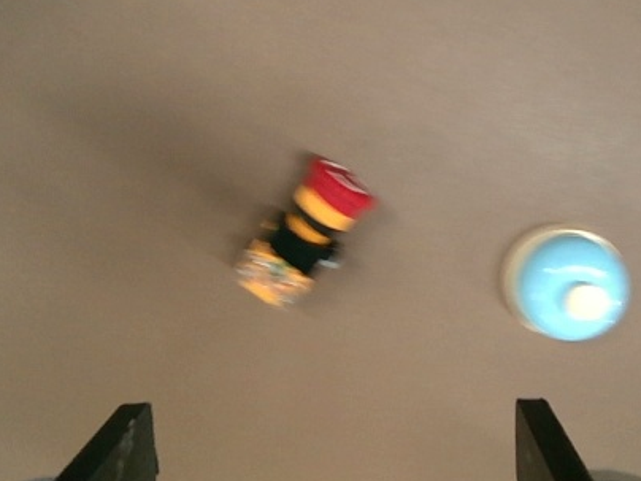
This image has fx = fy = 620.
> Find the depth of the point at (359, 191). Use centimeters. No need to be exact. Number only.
31
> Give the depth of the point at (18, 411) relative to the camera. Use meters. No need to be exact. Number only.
0.38
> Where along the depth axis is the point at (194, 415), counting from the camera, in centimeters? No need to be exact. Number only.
37
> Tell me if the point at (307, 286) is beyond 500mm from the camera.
No
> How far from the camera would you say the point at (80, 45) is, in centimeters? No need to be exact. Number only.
32
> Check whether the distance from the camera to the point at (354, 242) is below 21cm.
No
